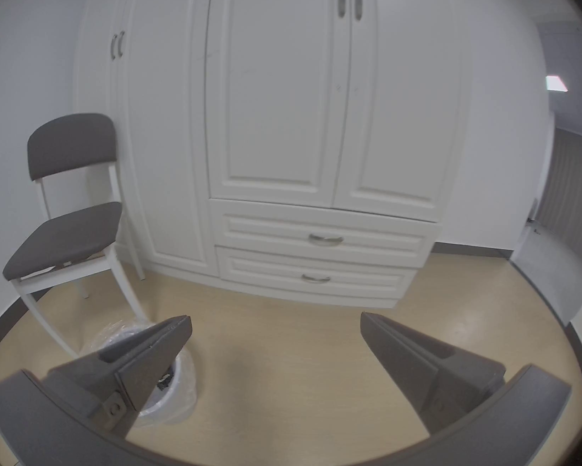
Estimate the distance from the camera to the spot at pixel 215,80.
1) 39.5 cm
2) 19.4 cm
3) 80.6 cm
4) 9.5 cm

1) 39.5 cm

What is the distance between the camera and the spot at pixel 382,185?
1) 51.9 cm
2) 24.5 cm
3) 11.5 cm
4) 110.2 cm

1) 51.9 cm

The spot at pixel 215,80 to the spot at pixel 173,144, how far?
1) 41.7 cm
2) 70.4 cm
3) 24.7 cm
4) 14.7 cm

3) 24.7 cm

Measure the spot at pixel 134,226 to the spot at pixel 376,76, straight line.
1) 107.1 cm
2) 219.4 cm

1) 107.1 cm

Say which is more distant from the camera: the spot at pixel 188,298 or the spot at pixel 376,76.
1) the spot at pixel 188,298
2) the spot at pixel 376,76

1) the spot at pixel 188,298

